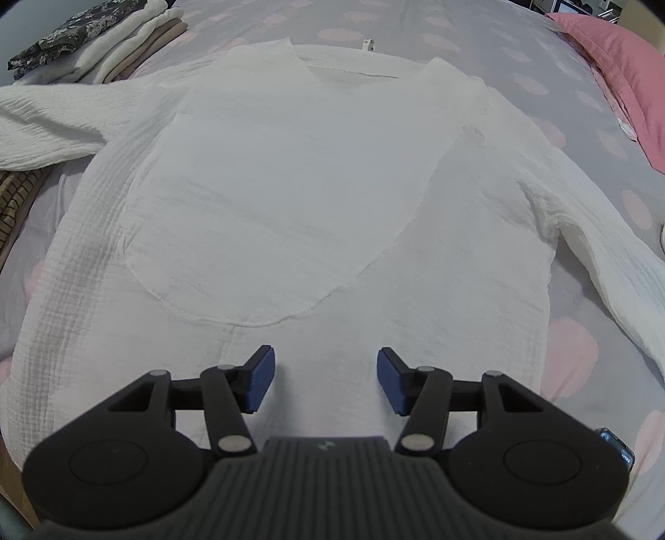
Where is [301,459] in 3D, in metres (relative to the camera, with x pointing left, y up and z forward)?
(0.005, -0.034, 0.052)

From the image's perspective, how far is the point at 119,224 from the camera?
23.8 centimetres

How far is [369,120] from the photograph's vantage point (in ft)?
0.969

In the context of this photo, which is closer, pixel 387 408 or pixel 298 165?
pixel 387 408

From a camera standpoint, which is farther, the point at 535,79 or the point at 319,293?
the point at 535,79

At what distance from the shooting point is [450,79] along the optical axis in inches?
13.41

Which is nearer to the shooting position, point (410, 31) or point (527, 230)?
point (527, 230)

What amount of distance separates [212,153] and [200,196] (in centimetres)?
5.8

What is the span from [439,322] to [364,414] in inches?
3.17

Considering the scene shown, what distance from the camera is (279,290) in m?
0.217

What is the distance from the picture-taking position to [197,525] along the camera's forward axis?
0.033 m

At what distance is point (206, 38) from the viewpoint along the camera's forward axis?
0.427 metres

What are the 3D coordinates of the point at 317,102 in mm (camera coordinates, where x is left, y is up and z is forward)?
(12, 198, 309)

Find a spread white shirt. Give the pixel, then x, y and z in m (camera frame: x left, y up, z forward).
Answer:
(290, 187), at (0.032, 0.079, 0.255)

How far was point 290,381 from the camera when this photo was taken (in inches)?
7.61

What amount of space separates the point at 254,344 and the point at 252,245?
2.97 inches

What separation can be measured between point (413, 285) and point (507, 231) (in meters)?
0.107

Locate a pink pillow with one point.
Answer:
(624, 70)

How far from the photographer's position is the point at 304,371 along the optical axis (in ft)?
0.642
